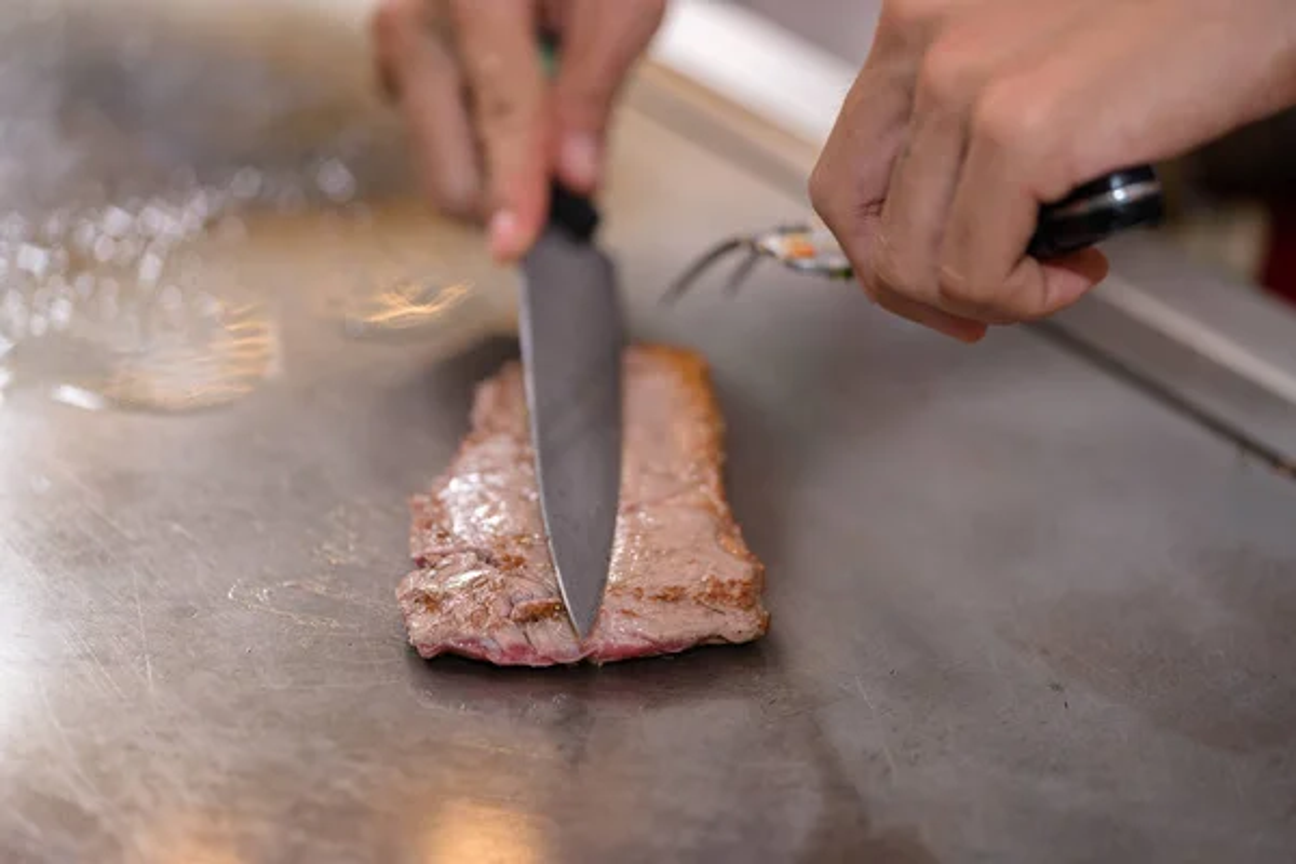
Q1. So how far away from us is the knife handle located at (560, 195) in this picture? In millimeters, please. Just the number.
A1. 898

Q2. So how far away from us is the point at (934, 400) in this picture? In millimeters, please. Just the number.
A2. 864

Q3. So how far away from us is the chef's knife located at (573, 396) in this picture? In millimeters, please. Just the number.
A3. 802

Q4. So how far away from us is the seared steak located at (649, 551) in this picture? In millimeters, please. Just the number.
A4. 741

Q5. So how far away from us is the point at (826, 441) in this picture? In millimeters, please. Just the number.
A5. 834

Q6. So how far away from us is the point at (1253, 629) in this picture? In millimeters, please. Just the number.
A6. 745

